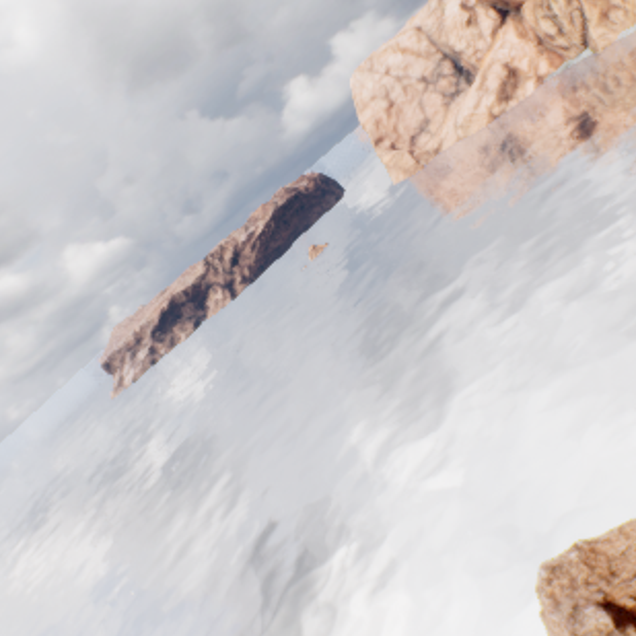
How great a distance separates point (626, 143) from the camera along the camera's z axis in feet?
246

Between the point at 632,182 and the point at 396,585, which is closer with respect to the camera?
the point at 396,585

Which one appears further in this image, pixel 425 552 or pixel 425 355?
pixel 425 355

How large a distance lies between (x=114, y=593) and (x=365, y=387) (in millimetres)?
37125

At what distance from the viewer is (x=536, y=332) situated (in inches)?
2207

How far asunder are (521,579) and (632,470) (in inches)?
331

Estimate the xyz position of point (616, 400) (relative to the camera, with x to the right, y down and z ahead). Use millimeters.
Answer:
(18586, 4925, 42555)

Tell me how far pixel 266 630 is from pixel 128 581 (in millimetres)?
32999

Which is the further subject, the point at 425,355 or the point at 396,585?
the point at 425,355

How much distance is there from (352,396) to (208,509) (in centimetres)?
2135

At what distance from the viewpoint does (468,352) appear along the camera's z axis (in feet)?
203

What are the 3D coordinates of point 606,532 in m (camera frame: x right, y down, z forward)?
(13.87, 10.16, 33.45)

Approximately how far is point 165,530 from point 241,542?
68.8 feet

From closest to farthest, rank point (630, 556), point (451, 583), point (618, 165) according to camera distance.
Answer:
point (630, 556)
point (451, 583)
point (618, 165)

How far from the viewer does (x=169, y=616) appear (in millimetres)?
62547

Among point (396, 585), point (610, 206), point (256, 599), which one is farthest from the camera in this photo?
point (610, 206)

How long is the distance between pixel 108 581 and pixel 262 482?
25866 mm

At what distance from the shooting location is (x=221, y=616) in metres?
56.1

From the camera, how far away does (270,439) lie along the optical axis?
80.6 m

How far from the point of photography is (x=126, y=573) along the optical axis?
7926 centimetres

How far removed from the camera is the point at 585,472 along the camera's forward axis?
3961 centimetres

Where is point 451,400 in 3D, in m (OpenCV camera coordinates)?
(11.24, 6.70, 57.10)

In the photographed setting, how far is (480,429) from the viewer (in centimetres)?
5073
